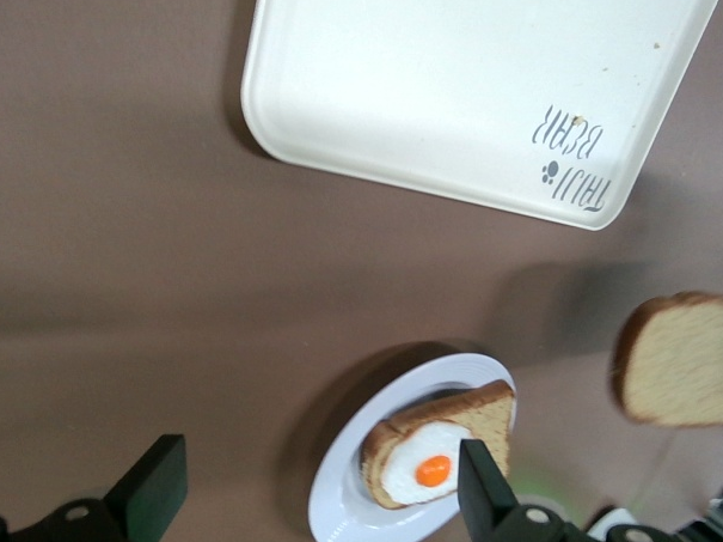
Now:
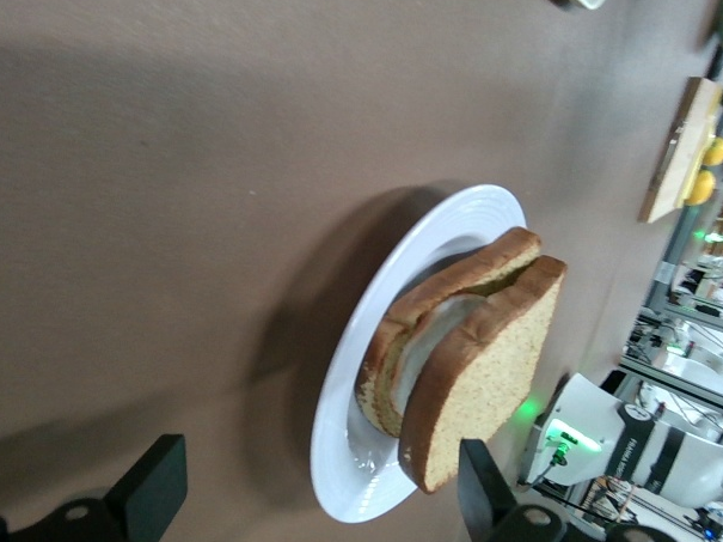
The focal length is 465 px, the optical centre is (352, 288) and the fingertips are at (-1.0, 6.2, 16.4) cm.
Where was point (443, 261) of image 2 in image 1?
[440, 393]
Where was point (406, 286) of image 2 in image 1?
[406, 405]
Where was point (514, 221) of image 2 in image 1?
[499, 376]
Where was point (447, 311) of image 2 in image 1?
[428, 430]
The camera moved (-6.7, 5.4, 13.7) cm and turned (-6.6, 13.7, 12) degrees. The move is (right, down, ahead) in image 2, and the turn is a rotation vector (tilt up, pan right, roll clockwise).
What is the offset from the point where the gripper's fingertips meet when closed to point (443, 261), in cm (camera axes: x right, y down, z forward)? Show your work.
Same point in image 1: (440, 393)
Lens distortion: small
Without the rotation = (440, 393) rotated by (6.6, -13.7, -12) degrees = (342, 328)
Parallax in x = 342 − 443 = -101 px
Pixels from centre = 342 − 352 = -10 px
Depth = (focal length × move right − pixels from centre × move ahead) ÷ parallax = (465 × (-6.7) − (-10) × 13.7) ÷ (-101) = (-3115.5 − (-137)) ÷ (-101) = -2978.5 ÷ (-101) = 29.5 cm
Right of the camera = (x − centre x) × depth ÷ focal length = (443 − 352) × 29.5 ÷ 465 = 5.8 cm
Down from the camera = (y − centre y) × depth ÷ focal length = (261 − 288) × 29.5 ÷ 465 = -1.7 cm
Offset = (right, down, depth) − fingertips = (5.8, -1.7, 29.5) − (-1.0, 6.2, 16.4) = (6.8, -7.9, 13.1) cm
Would the fingertips close on that exact spot? no
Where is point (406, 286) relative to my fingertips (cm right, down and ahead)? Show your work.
Same point in image 1: (406, 405)
Lens distortion: small
Without the rotation = (406, 405) rotated by (6.6, -13.7, -12) degrees = (312, 347)
Parallax in x = 312 − 406 = -94 px
Pixels from centre = 312 − 352 = -40 px
Depth = (focal length × move right − pixels from centre × move ahead) ÷ parallax = (465 × (-6.7) − (-40) × 13.7) ÷ (-94) = (-3115.5 − (-548)) ÷ (-94) = -2567.5 ÷ (-94) = 27.3 cm
Right of the camera = (x − centre x) × depth ÷ focal length = (406 − 352) × 27.3 ÷ 465 = 3.2 cm
Down from the camera = (y − centre y) × depth ÷ focal length = (286 − 288) × 27.3 ÷ 465 = -0.1 cm
Offset = (right, down, depth) − fingertips = (3.2, -0.1, 27.3) − (-1.0, 6.2, 16.4) = (4.2, -6.3, 10.9) cm
Would the fingertips close on that exact spot? no
